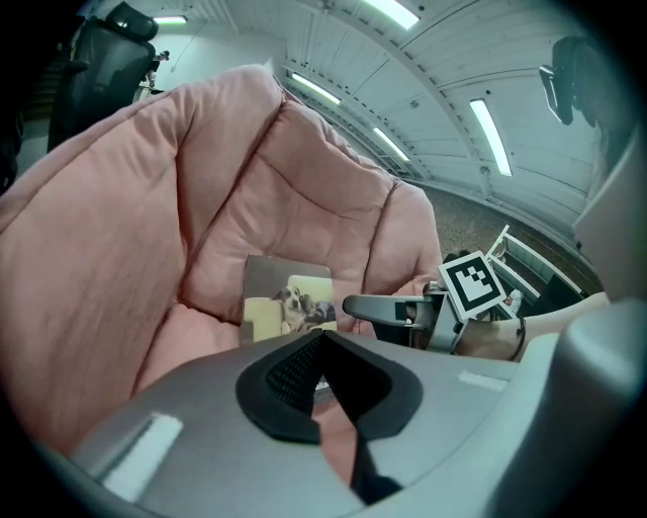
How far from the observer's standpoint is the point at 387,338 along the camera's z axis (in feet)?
0.551

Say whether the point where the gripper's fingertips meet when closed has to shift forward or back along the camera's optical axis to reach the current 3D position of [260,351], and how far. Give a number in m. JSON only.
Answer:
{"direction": "back", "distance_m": 0.038}

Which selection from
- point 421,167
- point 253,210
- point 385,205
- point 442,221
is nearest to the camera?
point 253,210

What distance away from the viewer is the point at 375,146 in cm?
418.6

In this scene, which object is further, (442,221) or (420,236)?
(442,221)

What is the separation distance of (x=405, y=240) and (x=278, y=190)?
31.5 centimetres

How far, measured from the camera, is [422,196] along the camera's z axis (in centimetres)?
41.0

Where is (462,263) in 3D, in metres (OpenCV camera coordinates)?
(0.158, 0.008, 0.138)

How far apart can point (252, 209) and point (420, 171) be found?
529.5 cm

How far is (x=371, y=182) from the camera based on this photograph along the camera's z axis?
0.342 metres

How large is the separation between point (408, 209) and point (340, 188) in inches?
8.33

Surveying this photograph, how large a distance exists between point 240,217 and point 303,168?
160mm

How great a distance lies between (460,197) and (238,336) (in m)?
4.802

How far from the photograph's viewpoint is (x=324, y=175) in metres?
0.302

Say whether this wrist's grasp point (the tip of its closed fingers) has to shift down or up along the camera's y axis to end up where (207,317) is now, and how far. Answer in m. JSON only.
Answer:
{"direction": "down", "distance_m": 0.037}

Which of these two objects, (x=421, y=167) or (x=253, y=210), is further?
(x=421, y=167)

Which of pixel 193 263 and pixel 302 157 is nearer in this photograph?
pixel 193 263

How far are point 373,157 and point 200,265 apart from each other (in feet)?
19.246

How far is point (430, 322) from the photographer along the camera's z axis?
14.6 centimetres

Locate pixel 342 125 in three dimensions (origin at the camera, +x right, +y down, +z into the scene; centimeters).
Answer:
(60.4, -417.0, 395.8)

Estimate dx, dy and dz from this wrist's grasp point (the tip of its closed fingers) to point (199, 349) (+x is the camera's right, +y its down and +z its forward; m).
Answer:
(-0.169, 0.068, 0.038)

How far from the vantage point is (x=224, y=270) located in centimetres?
21.3

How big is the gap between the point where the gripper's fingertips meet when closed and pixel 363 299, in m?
0.080

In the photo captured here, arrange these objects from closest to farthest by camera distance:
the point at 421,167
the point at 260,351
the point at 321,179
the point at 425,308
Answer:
1. the point at 260,351
2. the point at 425,308
3. the point at 321,179
4. the point at 421,167

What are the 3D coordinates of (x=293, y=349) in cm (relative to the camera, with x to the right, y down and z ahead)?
(-1.7, 5.3, 7.8)

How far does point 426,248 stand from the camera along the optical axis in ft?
1.103

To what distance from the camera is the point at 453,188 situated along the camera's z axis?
3.172 meters
